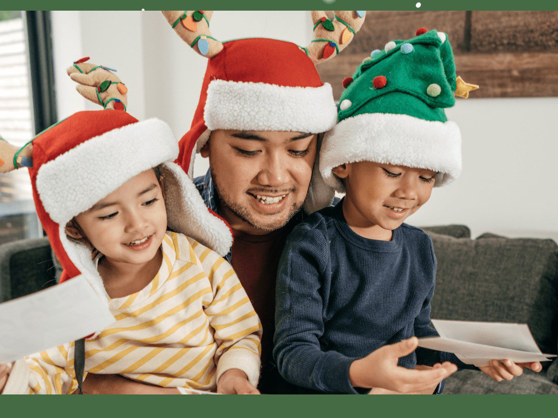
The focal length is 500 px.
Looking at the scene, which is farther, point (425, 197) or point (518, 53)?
point (518, 53)

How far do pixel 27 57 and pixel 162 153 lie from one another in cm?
83

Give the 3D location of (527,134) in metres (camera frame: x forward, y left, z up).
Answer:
(1.31, -0.66, 0.20)

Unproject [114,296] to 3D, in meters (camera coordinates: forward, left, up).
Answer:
(0.71, 0.23, -0.12)

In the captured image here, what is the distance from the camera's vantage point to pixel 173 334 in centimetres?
72

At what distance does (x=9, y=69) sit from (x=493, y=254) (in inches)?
70.8

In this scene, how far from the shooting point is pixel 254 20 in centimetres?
87

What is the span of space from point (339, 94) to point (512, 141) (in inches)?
21.2

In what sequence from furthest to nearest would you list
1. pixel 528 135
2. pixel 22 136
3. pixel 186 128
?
pixel 22 136, pixel 528 135, pixel 186 128

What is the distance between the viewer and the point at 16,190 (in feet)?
5.84

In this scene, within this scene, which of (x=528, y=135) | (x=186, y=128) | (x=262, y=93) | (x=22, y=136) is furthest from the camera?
(x=22, y=136)

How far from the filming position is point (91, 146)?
0.62 metres

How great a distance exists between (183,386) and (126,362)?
0.09 m

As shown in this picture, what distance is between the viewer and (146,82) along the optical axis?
3.42ft

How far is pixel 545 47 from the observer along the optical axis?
1.34 metres

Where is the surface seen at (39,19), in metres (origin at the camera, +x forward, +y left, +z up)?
(1.23, 0.57, 0.46)

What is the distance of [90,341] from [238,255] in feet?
0.85

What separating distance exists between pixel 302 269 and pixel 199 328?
173mm

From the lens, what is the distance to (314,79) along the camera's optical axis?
0.73 m

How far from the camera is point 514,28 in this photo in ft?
4.68

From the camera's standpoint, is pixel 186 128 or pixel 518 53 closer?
pixel 186 128

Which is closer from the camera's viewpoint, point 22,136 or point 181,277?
point 181,277

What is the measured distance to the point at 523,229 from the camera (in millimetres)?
1488
